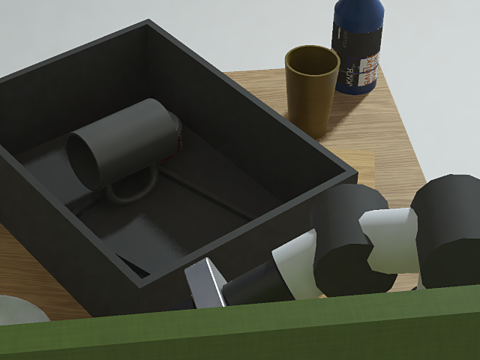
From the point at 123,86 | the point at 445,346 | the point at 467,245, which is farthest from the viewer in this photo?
the point at 123,86

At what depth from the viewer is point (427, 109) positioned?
2883 millimetres

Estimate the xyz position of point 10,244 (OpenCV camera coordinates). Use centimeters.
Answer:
(-27.1, 7.6, 144.1)

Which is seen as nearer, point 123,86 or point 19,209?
point 19,209

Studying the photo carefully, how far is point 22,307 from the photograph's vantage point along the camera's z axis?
4.304ft

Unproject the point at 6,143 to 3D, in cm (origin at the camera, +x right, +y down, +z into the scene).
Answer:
(-29.5, -4.6, 154.3)

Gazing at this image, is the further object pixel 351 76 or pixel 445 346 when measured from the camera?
pixel 351 76

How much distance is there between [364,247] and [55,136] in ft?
2.045

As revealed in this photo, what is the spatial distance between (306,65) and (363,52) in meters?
0.094

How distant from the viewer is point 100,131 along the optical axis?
4.702 feet

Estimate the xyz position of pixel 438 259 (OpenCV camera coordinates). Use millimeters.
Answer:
(166, 66, 1022)

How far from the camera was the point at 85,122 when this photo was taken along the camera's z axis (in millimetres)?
1614

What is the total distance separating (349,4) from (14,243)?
0.540 m

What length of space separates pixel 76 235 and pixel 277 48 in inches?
72.12

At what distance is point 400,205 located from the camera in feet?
4.955

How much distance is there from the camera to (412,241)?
3.482 feet

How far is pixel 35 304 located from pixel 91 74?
0.348 m

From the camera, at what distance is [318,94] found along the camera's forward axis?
1.551m

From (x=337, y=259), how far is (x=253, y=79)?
649mm

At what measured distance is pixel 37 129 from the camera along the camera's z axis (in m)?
1.566

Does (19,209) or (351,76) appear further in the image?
(351,76)

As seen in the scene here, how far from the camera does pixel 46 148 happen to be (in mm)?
1578

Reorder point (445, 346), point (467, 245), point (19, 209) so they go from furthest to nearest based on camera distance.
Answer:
point (19, 209) > point (467, 245) > point (445, 346)
